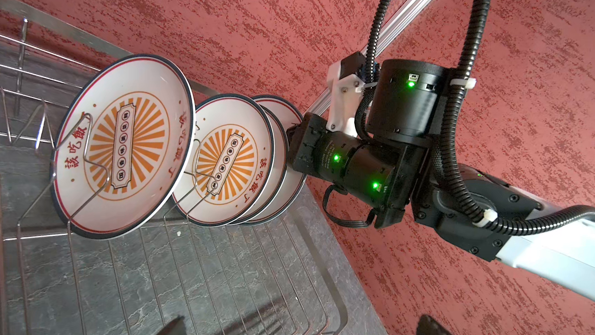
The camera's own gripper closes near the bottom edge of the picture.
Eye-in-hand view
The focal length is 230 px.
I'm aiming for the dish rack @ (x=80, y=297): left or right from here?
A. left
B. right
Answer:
A
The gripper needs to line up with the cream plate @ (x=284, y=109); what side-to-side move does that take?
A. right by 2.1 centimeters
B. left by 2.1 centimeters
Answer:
B
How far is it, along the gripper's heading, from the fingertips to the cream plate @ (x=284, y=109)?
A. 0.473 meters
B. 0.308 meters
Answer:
B
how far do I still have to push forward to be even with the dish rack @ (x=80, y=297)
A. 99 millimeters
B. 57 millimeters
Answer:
A
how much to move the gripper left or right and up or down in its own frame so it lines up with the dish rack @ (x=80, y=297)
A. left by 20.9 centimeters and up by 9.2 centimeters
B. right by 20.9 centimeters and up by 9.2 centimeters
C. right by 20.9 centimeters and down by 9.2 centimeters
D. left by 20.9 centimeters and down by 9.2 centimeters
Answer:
D
